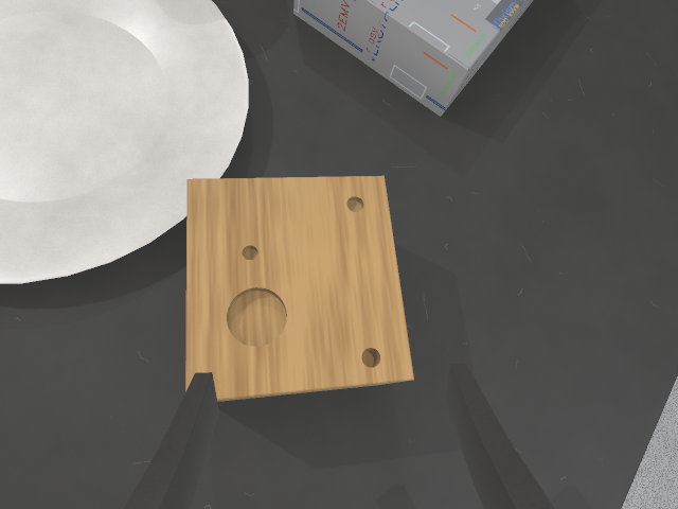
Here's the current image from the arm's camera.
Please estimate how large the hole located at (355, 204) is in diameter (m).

Roughly 0.008 metres.

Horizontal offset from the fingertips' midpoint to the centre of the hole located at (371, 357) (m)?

Roughly 0.024 metres.

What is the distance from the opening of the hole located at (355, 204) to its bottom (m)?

Roughly 0.004 metres.

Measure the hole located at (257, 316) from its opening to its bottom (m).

Roughly 0.005 metres.

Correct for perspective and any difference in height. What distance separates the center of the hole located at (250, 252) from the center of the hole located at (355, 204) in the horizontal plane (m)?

Roughly 0.052 metres.

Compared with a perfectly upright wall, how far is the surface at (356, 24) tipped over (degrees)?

Roughly 0°.

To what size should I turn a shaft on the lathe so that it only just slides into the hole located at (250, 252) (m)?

Roughly 0.006 metres.

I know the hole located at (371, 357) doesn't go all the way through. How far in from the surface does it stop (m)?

Roughly 0.012 metres.

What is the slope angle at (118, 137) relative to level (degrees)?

Roughly 0°.

